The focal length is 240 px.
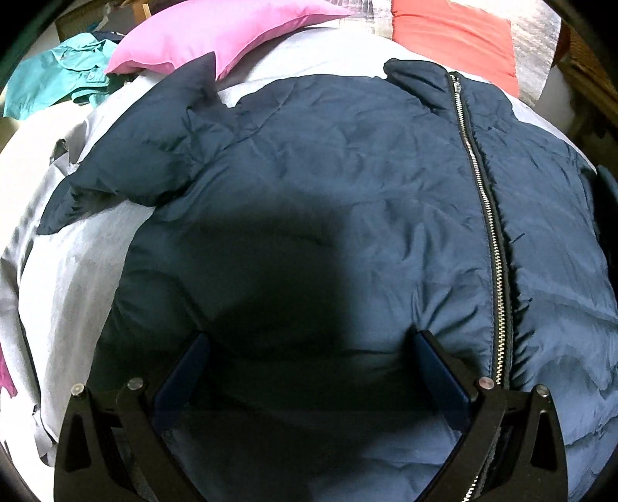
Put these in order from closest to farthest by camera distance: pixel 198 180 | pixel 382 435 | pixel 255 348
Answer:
1. pixel 382 435
2. pixel 255 348
3. pixel 198 180

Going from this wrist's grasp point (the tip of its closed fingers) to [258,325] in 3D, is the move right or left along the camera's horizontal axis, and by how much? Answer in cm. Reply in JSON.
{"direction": "left", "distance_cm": 2.2}

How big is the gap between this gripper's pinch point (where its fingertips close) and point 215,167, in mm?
112

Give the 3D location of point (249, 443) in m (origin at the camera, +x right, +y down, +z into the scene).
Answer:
(-0.024, 0.073, 0.075)

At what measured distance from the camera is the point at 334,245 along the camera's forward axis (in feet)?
0.369

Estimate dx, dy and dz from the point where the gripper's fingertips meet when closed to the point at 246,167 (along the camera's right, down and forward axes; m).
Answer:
(-0.037, -0.093, 0.001)

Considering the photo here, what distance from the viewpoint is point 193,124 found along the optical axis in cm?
12.4

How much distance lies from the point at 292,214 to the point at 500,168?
0.522 feet

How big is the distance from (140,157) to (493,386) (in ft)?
0.665

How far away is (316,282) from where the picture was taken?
0.107 meters

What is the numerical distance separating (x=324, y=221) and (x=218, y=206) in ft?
0.196

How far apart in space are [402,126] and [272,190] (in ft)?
0.372

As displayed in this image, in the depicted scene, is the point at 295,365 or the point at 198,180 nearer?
the point at 295,365

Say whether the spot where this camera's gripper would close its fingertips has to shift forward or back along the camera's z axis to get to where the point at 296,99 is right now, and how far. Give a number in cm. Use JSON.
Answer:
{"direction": "forward", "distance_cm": 3.6}

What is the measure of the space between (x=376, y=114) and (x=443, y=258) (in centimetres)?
12.6

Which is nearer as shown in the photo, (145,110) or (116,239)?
(145,110)

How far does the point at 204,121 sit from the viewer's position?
0.430 ft

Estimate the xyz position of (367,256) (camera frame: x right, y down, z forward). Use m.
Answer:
(0.028, -0.004, 0.109)

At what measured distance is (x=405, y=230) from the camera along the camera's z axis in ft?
0.367

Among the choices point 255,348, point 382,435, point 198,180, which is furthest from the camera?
point 198,180

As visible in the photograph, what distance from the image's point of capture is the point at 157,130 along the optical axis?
10.7 cm

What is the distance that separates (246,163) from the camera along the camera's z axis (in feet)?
0.436

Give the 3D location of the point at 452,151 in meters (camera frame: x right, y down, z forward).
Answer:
(0.107, -0.084, 0.138)

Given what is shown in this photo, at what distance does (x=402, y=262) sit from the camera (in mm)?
106

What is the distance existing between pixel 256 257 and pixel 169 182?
78 millimetres

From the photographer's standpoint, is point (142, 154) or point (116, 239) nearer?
point (142, 154)

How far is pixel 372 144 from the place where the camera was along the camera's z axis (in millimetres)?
140
